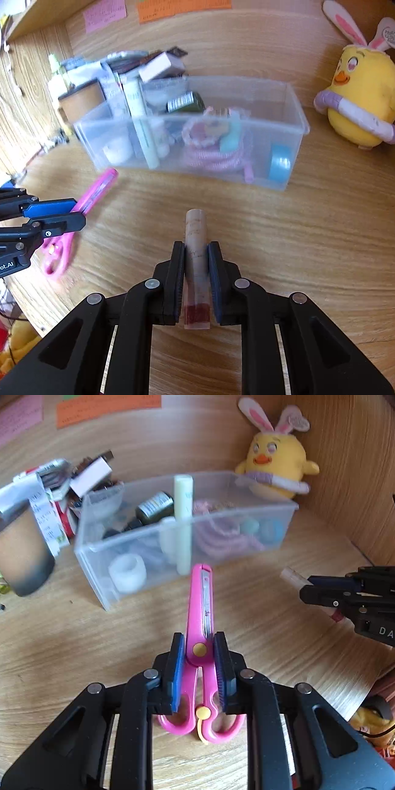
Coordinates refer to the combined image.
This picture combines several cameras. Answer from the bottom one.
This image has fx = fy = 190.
- Given the dark bottle at (154, 506) and the white tube at (183, 510), return the one farther from the camera.
- The dark bottle
- depth check: the spot at pixel (103, 552) beyond the spot at pixel (296, 486)? (Y/N)
- N
- The spot at pixel (197, 606) or the spot at pixel (246, 631), which one's closer?
- The spot at pixel (197, 606)
